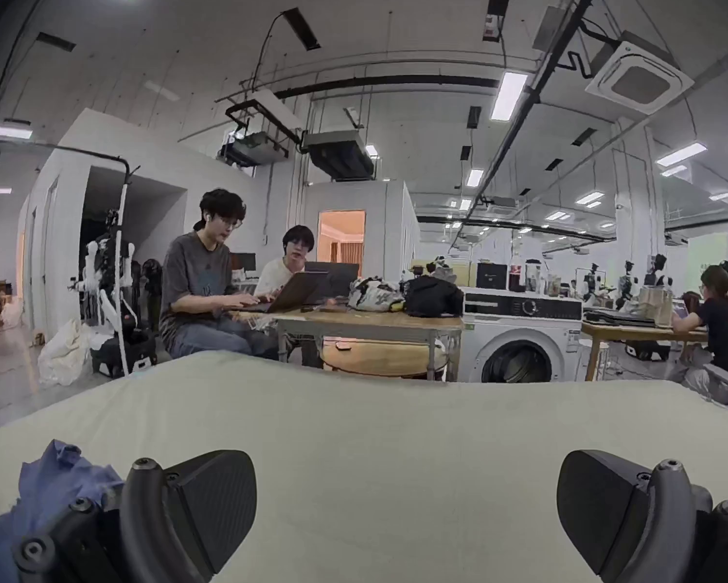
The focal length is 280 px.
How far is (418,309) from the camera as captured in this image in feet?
3.609

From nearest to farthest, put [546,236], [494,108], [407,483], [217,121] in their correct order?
[407,483] < [494,108] < [217,121] < [546,236]

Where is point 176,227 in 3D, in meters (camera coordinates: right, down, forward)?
(-3.230, -1.138, 4.061)

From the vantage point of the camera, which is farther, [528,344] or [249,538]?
[528,344]

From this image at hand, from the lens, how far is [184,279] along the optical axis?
46.56 inches

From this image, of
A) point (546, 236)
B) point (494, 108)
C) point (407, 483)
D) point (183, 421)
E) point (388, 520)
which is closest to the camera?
point (388, 520)

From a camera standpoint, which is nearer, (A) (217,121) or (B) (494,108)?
(B) (494,108)

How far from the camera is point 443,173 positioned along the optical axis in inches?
308.89

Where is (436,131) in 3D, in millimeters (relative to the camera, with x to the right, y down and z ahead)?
(1868, -4506, 6772)

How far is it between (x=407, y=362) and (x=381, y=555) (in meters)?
1.244

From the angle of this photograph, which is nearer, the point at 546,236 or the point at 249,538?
the point at 249,538

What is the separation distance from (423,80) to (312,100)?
3.467 metres

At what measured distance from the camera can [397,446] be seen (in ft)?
1.547

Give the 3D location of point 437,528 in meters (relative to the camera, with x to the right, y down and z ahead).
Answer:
(0.085, 0.305, 0.260)

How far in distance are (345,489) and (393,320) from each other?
71.9 cm

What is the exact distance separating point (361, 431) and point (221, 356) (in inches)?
28.45

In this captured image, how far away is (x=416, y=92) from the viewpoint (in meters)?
5.149

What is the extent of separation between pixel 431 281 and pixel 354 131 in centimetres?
458.0

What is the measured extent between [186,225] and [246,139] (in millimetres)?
1979

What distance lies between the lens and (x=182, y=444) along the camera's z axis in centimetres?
40.5

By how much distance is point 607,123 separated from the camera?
4095 millimetres

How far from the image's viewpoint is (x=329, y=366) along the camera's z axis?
1.463 m

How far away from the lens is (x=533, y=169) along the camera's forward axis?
281.85 inches
